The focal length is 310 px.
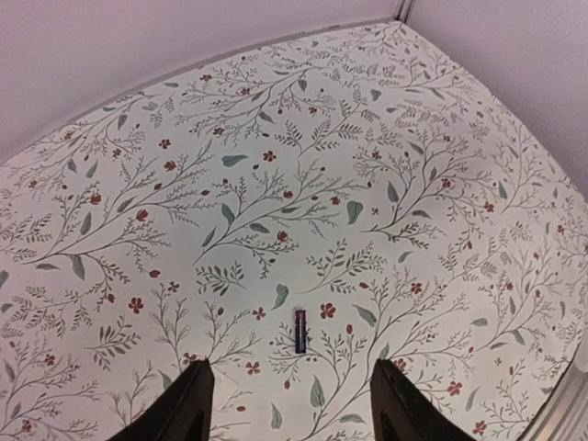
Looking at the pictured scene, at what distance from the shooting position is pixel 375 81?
1.599 feet

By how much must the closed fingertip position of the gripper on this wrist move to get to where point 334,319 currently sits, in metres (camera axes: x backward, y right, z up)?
(-0.210, 0.044, -0.051)

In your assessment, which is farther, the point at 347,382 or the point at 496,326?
the point at 496,326

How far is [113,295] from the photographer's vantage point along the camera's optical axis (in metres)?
0.291

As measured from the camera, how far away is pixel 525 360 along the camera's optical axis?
0.936 feet

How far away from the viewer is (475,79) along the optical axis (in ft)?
1.771

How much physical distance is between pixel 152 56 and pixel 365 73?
1.186ft

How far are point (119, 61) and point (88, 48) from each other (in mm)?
60

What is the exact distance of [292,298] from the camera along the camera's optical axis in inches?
12.17

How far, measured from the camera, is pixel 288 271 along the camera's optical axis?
1.056 ft

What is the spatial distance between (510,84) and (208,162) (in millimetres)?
626

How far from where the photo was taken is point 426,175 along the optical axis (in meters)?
0.399

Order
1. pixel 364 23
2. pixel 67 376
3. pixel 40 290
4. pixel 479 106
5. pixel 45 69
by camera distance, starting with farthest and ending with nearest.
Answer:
1. pixel 364 23
2. pixel 479 106
3. pixel 45 69
4. pixel 40 290
5. pixel 67 376

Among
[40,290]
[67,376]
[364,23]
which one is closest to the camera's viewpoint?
[67,376]

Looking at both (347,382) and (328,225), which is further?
(328,225)

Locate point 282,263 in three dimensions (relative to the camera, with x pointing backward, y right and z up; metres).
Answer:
(-0.326, -0.009, -0.050)

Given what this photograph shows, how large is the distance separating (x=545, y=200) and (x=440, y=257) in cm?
26.5

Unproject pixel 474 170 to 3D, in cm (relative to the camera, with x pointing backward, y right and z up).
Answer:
(-41.4, 27.6, 6.8)

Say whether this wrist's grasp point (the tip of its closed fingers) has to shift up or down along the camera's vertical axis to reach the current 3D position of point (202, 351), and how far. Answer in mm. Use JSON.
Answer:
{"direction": "down", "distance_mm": 78}

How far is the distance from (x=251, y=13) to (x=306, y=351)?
0.532 metres

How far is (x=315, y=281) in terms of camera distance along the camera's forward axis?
1.047ft

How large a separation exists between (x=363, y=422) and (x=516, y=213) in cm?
36.1

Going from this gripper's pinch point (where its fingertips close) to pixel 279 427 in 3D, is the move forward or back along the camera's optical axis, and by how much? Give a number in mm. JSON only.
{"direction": "forward", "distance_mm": 155}

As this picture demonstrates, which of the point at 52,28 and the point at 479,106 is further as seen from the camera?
the point at 479,106

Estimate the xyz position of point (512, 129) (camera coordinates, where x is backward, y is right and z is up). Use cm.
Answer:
(-47.8, 41.9, 16.4)

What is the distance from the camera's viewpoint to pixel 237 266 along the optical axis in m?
0.320

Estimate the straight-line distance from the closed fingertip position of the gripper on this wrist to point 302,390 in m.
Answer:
0.208
